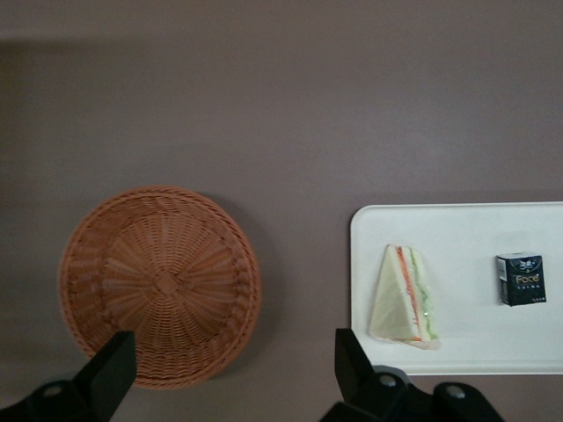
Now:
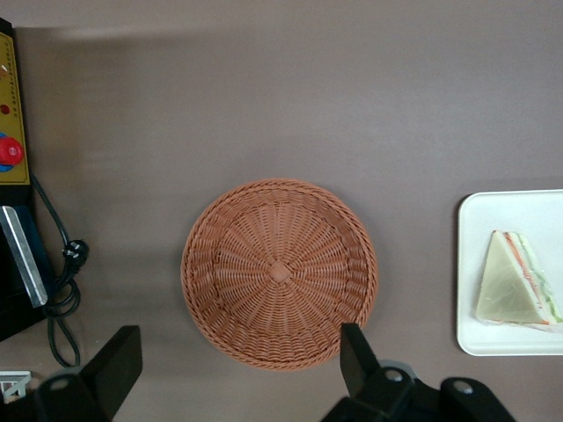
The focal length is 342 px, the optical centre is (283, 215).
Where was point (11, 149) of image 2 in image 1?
out of view
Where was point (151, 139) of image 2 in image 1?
[42, 144]
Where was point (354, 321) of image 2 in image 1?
[237, 337]
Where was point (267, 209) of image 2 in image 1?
[156, 218]
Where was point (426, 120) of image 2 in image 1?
[318, 131]
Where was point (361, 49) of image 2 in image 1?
[254, 60]
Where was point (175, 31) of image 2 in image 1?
[70, 36]
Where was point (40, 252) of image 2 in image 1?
out of view
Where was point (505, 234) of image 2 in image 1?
[397, 248]
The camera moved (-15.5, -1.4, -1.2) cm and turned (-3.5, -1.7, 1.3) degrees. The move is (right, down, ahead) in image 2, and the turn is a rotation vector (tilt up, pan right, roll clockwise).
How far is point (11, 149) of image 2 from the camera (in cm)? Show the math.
Same point in image 1: out of view, so can't triangulate
Estimated depth ≈ 49.8 cm
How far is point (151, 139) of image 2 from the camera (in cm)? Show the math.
Same point in image 1: (42, 144)
Lens distortion: small
With the camera's turn undone = (42, 144) rotated by (3.5, 1.7, -1.3) degrees = (52, 129)
Parallax in x = 52 - 151 = -99 px
Pixels from centre = 52 - 283 = -231 px
Depth = (focal length · move right - pixels from centre · move ahead) / parallax = (342 · (-15.5) - (-231) · (-1.2)) / (-99) = (-5301 - 277.2) / (-99) = -5578.2 / (-99) = 56.3 cm
